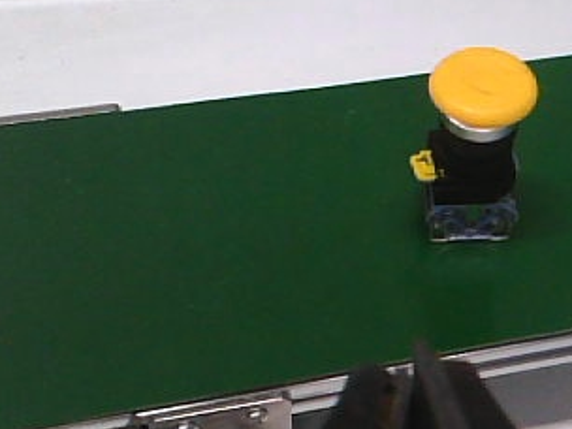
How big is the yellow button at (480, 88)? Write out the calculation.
Actual span ≈ 3.7 cm
Edges: (429, 88), (537, 88)
Span in the image = 537 − 429 = 108 px
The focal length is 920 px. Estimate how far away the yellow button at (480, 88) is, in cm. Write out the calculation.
Distance from the camera = focal length × actual span / span in the image = 920 × 3.7 / 108 = 31.5 cm
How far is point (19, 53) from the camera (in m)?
0.525
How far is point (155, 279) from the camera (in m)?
0.350
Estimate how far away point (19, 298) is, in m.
0.342
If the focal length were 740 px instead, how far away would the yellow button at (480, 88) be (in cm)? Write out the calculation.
Distance from the camera = focal length × actual span / span in the image = 740 × 3.7 / 108 = 25.4 cm
